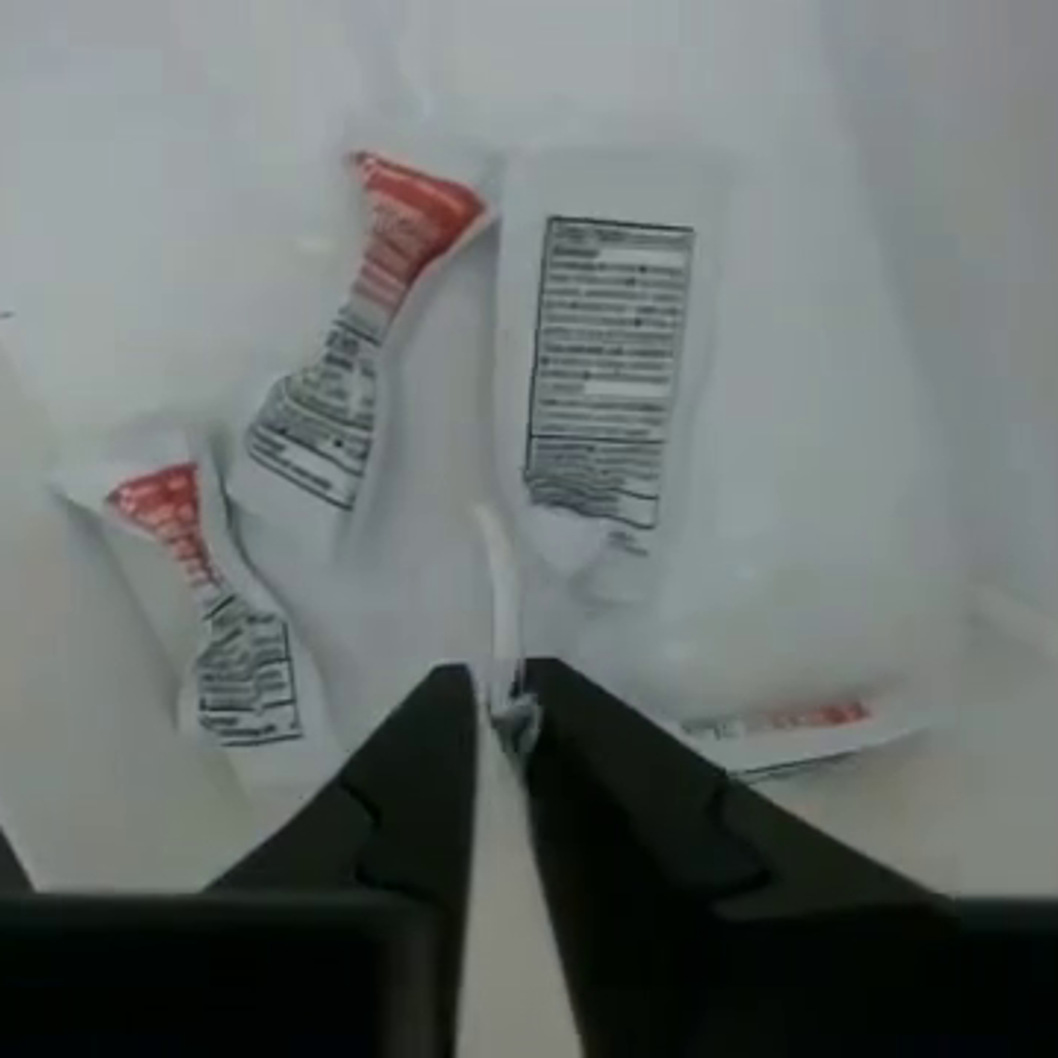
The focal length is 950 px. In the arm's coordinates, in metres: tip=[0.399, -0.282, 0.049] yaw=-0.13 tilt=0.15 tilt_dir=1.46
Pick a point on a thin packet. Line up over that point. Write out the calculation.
Thin packet: at (498, 601)
Spot straight below the gripper: (467, 601)
Error right in the picture ≈ 0.005 m
Error up in the picture ≈ 0.001 m
Picture right, in the arm's axes = (cos(yaw), sin(yaw)) = (cos(-0.13), sin(-0.13)) = (0.992, -0.130)
Picture up, in the arm's axes = (-sin(yaw), cos(yaw)) = (0.130, 0.992)
Move = error right * picture right + error up * picture up = 0.005 * (0.992, -0.130) + 0.001 * (0.130, 0.992) = (0.005, 0.000) m
Target = tip + move = (0.399, -0.282) + (0.005, 0.000) = (0.404, -0.282) m
Length of the move = sqrt(0.005^2 + 0.000^2) = 0.005 m
Lined up to begin with (within 0.02 m)? 0.005 < 0.02, so yes
